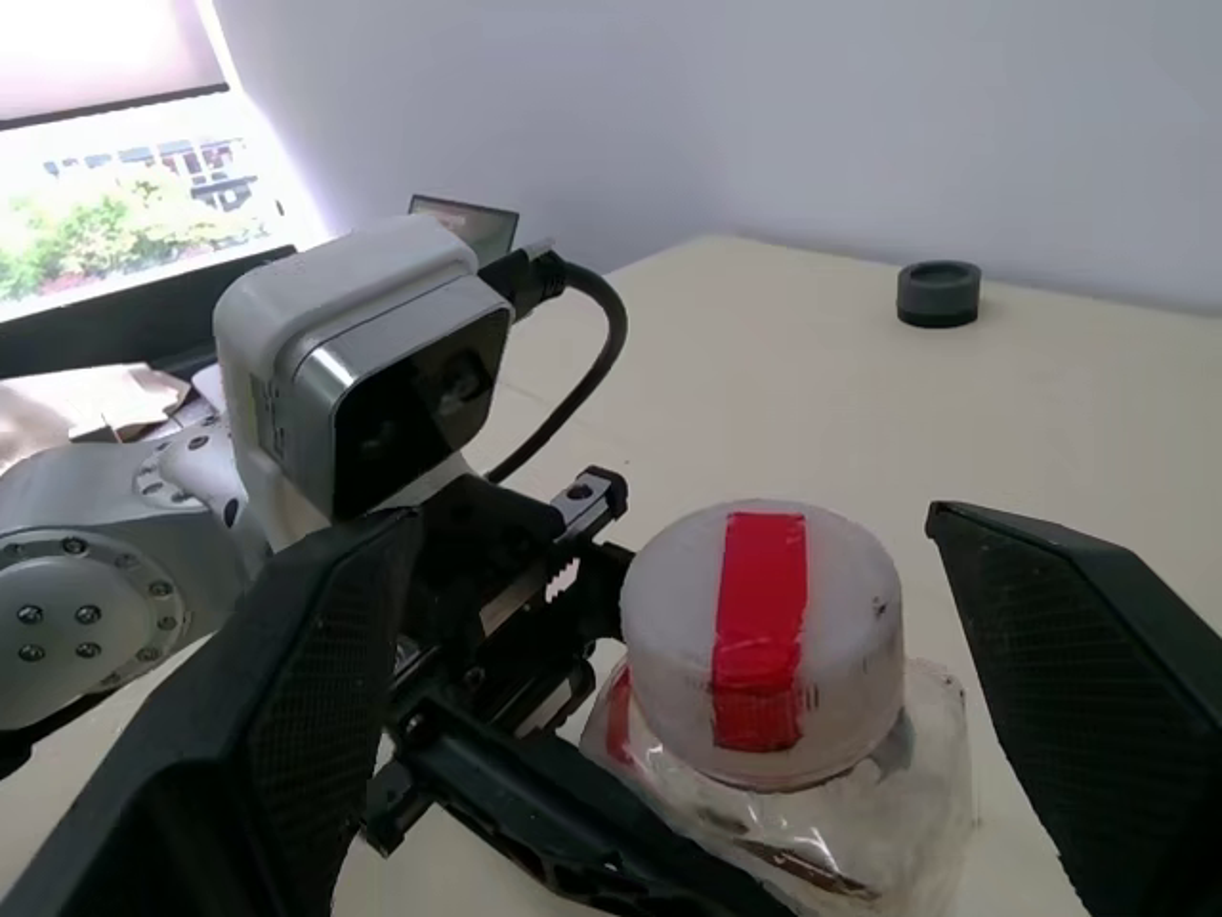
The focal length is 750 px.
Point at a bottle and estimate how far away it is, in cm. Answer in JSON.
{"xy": [766, 711], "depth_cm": 8.7}
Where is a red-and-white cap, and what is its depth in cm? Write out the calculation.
Position in the image: (760, 606)
Opposite edges: (755, 500), (771, 788)
Apparent span = sqrt((771 - 755)^2 + (788 - 500)^2) = 288 px
Real span ≈ 3.7 cm
Distance from the camera = focal length * real span / apparent span = 750 * 3.7 / 288 = 9.6 cm
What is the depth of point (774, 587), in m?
0.09
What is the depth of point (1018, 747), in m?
0.08
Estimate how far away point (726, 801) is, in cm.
10.0
